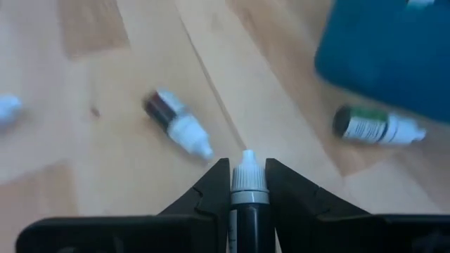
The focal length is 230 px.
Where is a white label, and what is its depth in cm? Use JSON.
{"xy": [364, 129], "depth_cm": 12.8}
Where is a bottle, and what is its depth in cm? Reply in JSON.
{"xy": [252, 228], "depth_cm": 8.0}
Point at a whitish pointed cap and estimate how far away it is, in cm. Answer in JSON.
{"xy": [249, 176], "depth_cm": 9.1}
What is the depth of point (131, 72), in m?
0.16
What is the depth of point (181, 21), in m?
0.18
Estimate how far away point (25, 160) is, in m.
0.13
